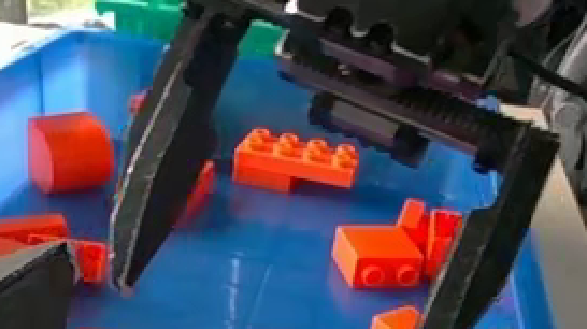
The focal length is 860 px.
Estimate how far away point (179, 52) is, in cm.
22.1
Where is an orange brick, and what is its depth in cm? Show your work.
Position in the image: (373, 254)
Edge pixels: (334, 256), (422, 256)
Span in pixels = 422 - 334 = 88 px
Physical span ≈ 3.8 cm
Distance from the camera = focal length × physical span / span in pixels = 860 × 3.8 / 88 = 37.1 cm
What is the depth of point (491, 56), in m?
0.186
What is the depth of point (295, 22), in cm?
19.1
